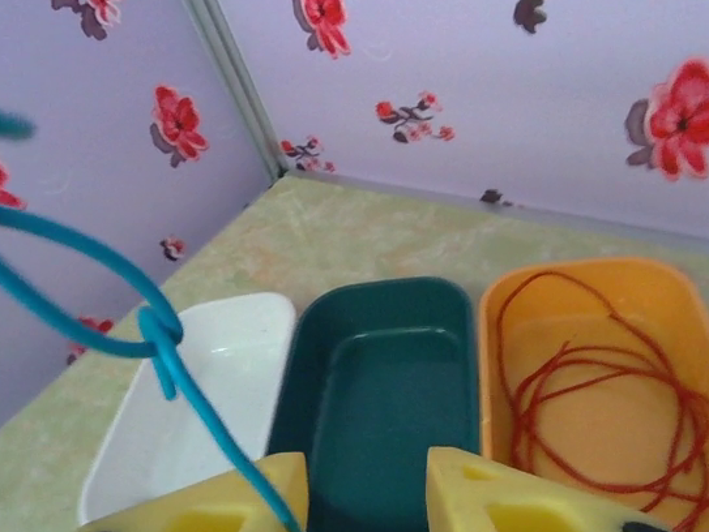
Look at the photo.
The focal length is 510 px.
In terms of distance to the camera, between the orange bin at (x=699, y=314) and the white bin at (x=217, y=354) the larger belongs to the white bin.
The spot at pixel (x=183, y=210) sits 80.1 cm from the camera.
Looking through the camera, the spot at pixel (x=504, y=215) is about 63.0 cm away.
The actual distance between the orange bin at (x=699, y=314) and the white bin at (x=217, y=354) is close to 45.7 cm.
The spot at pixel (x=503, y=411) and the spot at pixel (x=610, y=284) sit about 14.5 cm from each other.
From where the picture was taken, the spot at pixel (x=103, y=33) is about 65.3 cm away.
